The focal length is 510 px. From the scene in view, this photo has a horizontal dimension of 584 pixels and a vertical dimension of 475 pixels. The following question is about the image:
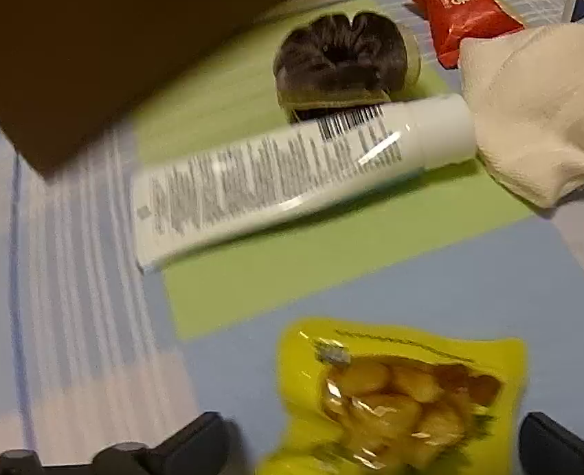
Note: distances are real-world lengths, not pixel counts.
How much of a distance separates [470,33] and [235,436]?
0.651 ft

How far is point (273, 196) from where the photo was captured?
18.2cm

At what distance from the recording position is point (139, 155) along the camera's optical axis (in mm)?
226

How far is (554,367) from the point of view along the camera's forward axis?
0.143 meters

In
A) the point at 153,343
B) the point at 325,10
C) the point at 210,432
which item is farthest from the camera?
the point at 325,10

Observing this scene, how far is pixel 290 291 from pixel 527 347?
81 millimetres

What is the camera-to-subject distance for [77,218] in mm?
212

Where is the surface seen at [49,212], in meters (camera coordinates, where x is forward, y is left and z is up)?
(0.218, 0.112, 0.015)

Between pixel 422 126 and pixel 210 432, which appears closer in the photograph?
pixel 210 432

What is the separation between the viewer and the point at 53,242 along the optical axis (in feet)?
0.683

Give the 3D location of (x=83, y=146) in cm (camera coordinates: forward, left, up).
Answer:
(23.8, 10.4, 4.7)

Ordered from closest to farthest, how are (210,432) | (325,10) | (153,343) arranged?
(210,432)
(153,343)
(325,10)

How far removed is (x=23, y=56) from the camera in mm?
189

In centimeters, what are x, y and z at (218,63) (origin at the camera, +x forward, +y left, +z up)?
(25.3, 4.0, 8.9)

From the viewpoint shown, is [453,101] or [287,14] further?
[287,14]

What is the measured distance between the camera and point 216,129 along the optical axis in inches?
8.91

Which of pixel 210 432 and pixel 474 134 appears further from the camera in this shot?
pixel 474 134

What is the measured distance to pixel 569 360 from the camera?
0.467 feet

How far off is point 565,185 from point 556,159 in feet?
0.035

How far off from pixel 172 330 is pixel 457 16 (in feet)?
0.617

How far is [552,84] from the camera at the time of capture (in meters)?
0.161

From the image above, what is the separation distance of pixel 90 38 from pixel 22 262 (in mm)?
101

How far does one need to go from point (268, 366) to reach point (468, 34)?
17.3cm
